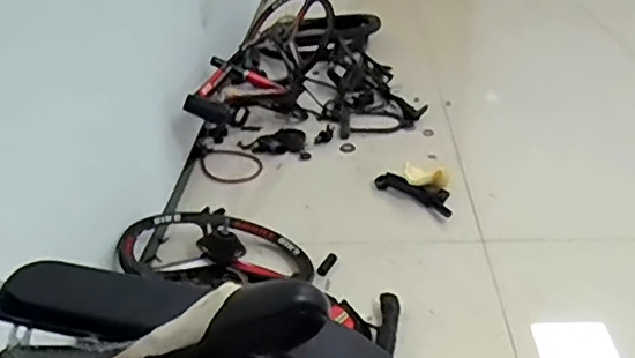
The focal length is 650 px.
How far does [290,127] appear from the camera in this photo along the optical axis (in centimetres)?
216.3

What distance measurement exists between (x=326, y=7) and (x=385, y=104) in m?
0.484

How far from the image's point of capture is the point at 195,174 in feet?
6.252

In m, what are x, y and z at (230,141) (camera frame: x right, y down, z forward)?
(-0.280, -0.120, 2.088)

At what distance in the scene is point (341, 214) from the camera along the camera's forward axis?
1748mm

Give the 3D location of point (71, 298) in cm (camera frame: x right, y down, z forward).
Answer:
(-15.7, 7.6, 41.4)

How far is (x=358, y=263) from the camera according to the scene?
5.011ft

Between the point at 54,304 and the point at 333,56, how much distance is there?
2165 millimetres

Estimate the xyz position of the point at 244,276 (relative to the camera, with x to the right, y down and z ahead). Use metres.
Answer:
(-0.163, 0.217, 1.449)

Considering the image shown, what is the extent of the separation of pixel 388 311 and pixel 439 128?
2.909ft

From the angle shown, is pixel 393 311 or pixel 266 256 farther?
pixel 266 256

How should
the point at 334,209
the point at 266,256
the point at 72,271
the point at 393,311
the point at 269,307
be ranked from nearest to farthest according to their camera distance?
the point at 269,307
the point at 72,271
the point at 393,311
the point at 266,256
the point at 334,209

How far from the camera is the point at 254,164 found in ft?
6.463

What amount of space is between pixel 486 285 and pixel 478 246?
16.1 cm

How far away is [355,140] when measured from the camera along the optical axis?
2.034 meters

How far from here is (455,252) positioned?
1.538 metres

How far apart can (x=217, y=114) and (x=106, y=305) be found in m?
1.291

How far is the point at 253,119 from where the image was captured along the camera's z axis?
2250 millimetres

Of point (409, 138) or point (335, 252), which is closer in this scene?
point (335, 252)

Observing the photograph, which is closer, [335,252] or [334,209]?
[335,252]

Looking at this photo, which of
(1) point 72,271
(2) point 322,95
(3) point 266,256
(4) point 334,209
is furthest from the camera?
(2) point 322,95

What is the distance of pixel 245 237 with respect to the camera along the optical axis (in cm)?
159.6

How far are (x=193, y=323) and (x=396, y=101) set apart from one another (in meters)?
1.945
